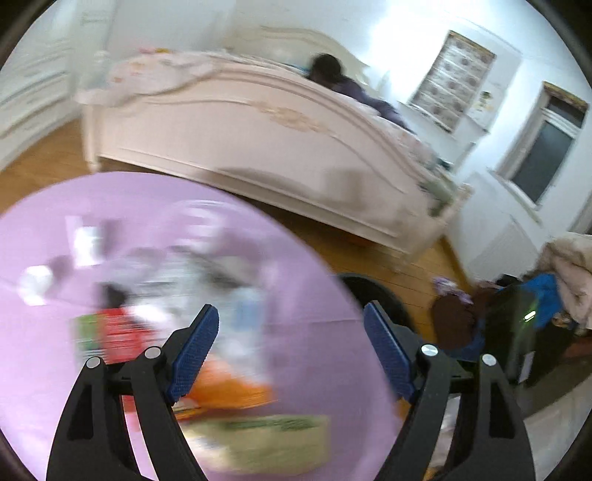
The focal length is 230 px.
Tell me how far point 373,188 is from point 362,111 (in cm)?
36.8

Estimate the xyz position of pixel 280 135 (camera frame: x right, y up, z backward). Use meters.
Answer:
(-0.040, 0.434, -0.810)

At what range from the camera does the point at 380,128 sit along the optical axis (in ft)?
2.447

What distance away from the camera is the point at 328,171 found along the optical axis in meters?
0.920

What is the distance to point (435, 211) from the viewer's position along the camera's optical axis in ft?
3.520

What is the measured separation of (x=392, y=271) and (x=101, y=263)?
144.3cm

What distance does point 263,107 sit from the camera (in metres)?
0.721

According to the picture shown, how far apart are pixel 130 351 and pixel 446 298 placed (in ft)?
4.746

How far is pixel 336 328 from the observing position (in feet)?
0.757

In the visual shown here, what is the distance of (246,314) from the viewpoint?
207 millimetres

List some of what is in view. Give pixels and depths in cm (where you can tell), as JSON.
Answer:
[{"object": "wooden floor", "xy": [352, 252], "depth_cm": 129.2}, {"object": "red packet", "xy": [118, 329], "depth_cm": 11.9}, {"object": "green-and-cream packet", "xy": [266, 433], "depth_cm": 12.5}, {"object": "purple cloth", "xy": [56, 237]}, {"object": "white bed", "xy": [259, 148], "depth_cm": 85.3}, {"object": "orange wrapper", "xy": [229, 389], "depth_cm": 13.4}]

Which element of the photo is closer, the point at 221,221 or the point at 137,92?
the point at 221,221

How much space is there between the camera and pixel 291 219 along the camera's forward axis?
49.78 inches

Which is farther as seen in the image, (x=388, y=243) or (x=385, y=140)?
(x=388, y=243)

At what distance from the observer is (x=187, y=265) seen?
8.42 inches

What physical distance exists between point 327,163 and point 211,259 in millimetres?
791

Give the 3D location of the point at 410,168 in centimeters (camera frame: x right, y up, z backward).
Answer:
(52.8, 34.9, -86.1)

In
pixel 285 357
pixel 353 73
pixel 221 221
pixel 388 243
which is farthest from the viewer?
pixel 353 73
